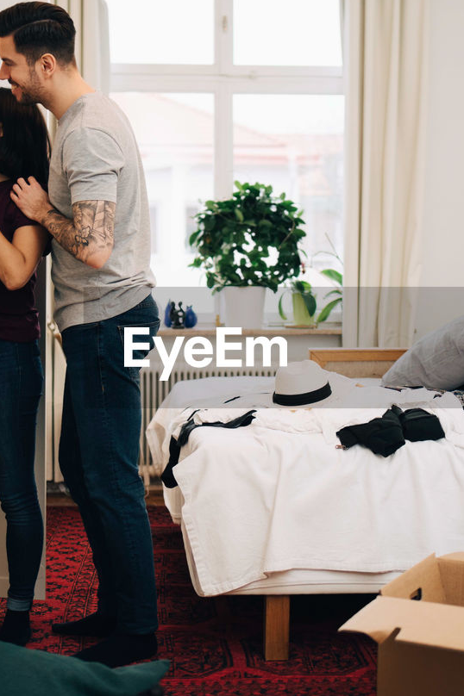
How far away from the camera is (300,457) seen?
207 cm

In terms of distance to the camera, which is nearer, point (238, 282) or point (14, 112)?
point (14, 112)

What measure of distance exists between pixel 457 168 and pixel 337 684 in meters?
3.05

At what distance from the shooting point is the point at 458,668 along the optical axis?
4.68 feet

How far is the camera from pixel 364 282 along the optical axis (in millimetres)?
4166

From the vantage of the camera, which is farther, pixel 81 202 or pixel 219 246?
pixel 219 246

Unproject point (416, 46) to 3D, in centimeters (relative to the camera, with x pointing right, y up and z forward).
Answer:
(88, 144, 413)

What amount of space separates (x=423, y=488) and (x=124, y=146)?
1.08 metres

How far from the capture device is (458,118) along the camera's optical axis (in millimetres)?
4312

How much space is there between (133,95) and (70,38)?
2.44 m

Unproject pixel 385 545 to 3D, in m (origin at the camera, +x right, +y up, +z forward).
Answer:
(0.37, -0.48, 2.07)

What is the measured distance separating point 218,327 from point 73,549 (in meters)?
1.47

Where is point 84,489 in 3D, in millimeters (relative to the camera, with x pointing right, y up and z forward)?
(-366, -353, 2111)

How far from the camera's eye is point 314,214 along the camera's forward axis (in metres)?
4.46

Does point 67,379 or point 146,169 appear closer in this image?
point 67,379

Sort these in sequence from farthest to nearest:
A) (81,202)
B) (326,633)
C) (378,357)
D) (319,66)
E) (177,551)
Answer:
(319,66) > (378,357) > (177,551) > (326,633) > (81,202)

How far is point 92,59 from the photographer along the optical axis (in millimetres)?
3958

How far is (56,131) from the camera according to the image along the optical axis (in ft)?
6.36

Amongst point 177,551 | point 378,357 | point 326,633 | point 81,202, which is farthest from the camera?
point 378,357

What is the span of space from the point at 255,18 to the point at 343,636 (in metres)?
3.25

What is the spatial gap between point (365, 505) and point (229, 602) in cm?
62

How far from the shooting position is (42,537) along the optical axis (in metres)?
2.14

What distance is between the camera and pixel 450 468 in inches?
83.0
